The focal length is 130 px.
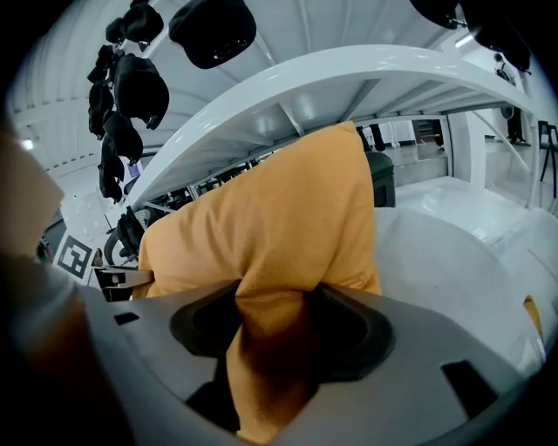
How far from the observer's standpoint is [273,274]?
2.78 inches

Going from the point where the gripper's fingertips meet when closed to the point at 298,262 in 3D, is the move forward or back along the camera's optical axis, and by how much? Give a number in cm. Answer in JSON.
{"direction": "back", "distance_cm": 3.2}

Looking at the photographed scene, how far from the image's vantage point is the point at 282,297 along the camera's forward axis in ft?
0.237

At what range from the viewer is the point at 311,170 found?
3.19 inches

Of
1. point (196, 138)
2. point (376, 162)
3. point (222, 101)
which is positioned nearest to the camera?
point (222, 101)

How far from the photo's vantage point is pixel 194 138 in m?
0.214

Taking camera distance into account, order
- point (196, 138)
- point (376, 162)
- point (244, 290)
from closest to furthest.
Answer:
point (244, 290)
point (196, 138)
point (376, 162)

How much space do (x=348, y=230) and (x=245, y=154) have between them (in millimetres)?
828

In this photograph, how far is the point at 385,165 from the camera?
0.392m

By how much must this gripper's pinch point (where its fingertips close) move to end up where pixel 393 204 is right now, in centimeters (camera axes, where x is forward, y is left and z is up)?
(34.8, -48.9, 11.8)

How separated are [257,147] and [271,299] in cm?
80.1

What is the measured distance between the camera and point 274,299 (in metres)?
0.071

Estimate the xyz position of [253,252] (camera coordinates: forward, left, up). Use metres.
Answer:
(0.080, 0.016, -0.020)

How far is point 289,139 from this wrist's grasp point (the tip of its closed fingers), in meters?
0.762

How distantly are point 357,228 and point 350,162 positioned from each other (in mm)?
49

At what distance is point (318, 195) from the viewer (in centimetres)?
7.9

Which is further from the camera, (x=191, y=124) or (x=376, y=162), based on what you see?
(x=376, y=162)

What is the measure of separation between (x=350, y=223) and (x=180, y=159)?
1.254ft

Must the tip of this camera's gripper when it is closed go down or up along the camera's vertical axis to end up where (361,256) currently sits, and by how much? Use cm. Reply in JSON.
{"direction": "up", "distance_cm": 2.6}

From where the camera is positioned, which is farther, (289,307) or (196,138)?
(196,138)

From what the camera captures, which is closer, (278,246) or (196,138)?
(278,246)

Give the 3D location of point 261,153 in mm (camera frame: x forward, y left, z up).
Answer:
(754, 108, 403)

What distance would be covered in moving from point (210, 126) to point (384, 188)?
0.575 m

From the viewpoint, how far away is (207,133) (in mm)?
209

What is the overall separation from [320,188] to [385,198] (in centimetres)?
53.7

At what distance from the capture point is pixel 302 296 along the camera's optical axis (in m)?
0.077

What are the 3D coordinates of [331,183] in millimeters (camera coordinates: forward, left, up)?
(81, -34, 24)
